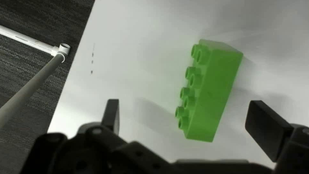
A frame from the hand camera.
Work out whether the point at (181,45) or the green block near (212,97) is the more distant one. Answer in a sentence.
=> The point at (181,45) is further.
i need the depth for the point at (289,70)
Tell me briefly.
=> 7.4 inches from the camera.
Are the camera and the point at (166,79) separated by more than 4 inches?
=> yes
Which one is less deep in the scene, the point at (118,15) or the point at (302,116)? Answer in a sentence.
=> It looks like the point at (118,15) is nearer.
Compute the depth of the point at (244,42) in camera coordinates. Tell me briefly.
=> Roughly 7.0 inches.
Does the point at (302,0) fall at a range of less than 16 inches from the camera?
=> yes
Can you measure the green block near (212,97) to the point at (289,70)? Tell me briefly.
=> Close to 3.0 inches.
Give me the direct distance from the point at (181,45) to the point at (166,79). Tell me briefly.
=> About 1.1 inches.
